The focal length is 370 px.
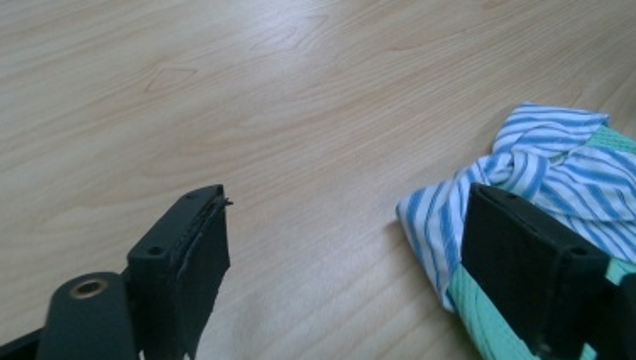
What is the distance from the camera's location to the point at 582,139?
19.3 centimetres

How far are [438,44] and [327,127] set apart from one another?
108mm

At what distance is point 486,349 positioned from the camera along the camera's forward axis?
0.14 m

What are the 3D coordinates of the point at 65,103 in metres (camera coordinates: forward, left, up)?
(0.197, 0.139, 0.042)

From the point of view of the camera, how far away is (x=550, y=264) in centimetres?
7.1

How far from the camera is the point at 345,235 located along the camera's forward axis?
17.2 centimetres

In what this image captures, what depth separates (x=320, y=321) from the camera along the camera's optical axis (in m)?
0.15

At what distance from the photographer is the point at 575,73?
0.25 m

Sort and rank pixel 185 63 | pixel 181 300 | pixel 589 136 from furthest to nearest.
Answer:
pixel 185 63 → pixel 589 136 → pixel 181 300

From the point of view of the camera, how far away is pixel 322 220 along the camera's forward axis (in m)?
0.17

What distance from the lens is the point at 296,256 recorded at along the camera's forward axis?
0.17 meters

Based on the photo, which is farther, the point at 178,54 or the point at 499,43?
the point at 499,43

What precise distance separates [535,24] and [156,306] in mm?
309

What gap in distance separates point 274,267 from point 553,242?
0.372 feet

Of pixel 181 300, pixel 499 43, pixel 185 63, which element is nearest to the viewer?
pixel 181 300

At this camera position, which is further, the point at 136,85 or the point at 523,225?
the point at 136,85

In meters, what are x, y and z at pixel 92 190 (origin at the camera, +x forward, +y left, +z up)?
(0.172, 0.109, -0.005)

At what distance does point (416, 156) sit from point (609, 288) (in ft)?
0.45

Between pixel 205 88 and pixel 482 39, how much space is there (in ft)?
0.62

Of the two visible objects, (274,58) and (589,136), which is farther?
(274,58)

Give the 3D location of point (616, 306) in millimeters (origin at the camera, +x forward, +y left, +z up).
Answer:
(65, -52, -22)

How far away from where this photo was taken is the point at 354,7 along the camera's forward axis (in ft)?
0.86

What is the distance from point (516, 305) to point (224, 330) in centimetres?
10.9
